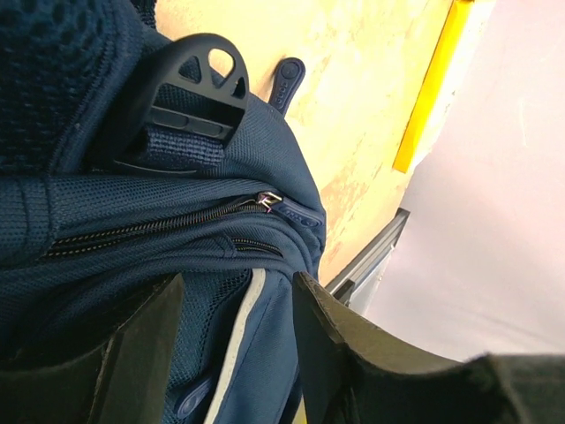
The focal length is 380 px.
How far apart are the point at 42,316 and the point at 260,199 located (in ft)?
0.288

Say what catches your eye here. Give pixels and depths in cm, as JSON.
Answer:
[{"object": "black buckle", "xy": [184, 88], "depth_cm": 9.7}]

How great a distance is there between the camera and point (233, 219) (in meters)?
0.138

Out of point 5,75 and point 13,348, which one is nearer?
point 5,75

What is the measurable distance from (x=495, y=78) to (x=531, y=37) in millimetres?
55

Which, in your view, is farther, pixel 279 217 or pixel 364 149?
pixel 364 149

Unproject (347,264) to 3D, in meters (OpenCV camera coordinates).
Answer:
(0.083, 0.068, 0.503)

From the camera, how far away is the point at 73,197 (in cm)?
8.1

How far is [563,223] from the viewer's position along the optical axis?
20.95 inches

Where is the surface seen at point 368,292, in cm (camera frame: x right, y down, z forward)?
(15.8, 15.0, 71.8)

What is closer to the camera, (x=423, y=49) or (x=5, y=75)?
(x=5, y=75)

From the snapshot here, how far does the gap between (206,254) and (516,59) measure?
52.2 cm

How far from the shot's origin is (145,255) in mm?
109

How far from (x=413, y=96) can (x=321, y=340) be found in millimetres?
355

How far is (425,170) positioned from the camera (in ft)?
2.022

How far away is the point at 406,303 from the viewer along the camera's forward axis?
737 millimetres

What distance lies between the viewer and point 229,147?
125mm

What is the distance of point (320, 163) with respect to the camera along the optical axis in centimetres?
27.8
